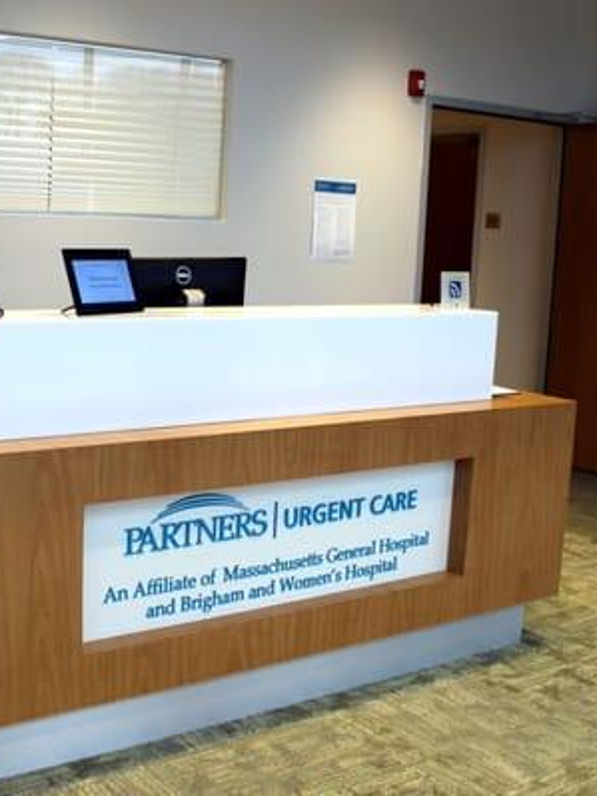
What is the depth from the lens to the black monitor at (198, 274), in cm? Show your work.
Opposite edges: (134, 281), (246, 280)
Physical size across the line of sight ≈ 33.9 cm
Apparent size = √((246 - 134)² + (281 - 280)²) = 112 px
Focal length ≈ 1100 px
Distance from the camera = focal length × physical size / apparent size = 1100 × 33.9 / 112 = 332.9 cm
